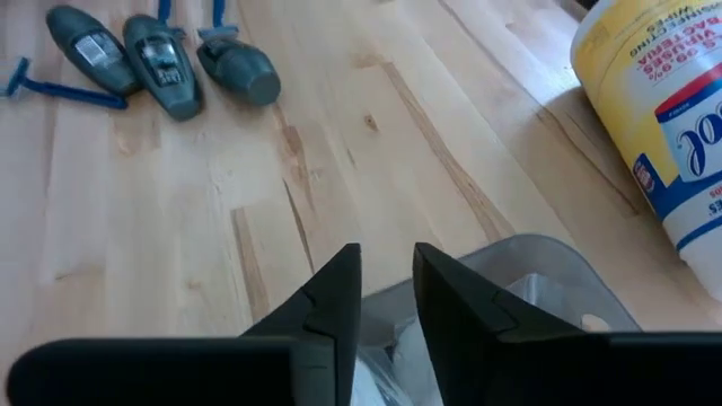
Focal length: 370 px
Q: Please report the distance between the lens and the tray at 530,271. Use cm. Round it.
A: 17 centimetres
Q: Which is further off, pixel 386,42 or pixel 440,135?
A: pixel 386,42
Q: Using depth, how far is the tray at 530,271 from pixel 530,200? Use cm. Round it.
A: 11 centimetres
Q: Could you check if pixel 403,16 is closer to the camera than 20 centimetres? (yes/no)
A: no
